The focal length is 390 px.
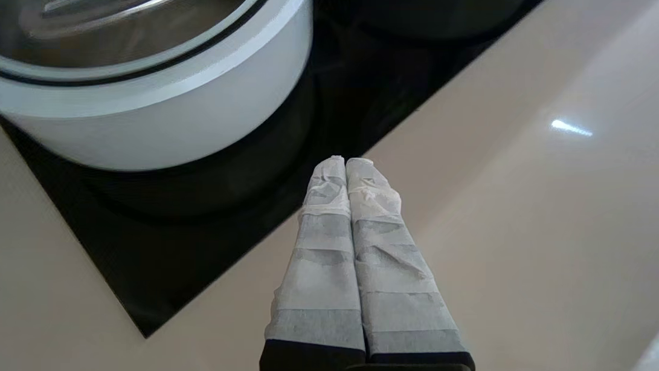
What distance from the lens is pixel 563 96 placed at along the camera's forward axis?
41.6 centimetres

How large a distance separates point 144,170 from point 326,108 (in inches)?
7.38

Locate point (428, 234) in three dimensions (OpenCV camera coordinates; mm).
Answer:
(87, 43, 349)

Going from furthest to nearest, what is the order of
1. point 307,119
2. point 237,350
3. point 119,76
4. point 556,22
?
point 556,22 → point 307,119 → point 237,350 → point 119,76

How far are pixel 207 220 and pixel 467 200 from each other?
0.24 m

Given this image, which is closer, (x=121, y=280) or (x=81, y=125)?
(x=81, y=125)

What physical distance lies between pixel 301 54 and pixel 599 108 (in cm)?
30.6

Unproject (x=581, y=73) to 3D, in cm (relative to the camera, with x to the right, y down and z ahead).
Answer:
(26.8, -11.9, 42.9)

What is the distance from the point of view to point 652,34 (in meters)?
0.45

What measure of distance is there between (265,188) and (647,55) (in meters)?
0.44

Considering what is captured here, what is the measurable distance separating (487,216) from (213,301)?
0.822 ft

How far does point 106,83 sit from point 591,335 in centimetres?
41.0

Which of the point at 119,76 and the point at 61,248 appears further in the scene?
the point at 61,248

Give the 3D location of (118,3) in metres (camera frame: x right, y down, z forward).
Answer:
(-0.243, -0.210, 0.444)

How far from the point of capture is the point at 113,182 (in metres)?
0.36

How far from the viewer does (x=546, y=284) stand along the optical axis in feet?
1.09

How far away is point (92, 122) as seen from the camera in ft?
0.89

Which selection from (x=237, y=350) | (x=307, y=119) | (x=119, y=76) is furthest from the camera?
(x=307, y=119)

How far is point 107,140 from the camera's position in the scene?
297 millimetres

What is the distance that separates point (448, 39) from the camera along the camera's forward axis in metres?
0.44

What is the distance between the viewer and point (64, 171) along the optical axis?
0.36m

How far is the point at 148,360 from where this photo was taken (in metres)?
0.30

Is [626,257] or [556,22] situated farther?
[556,22]
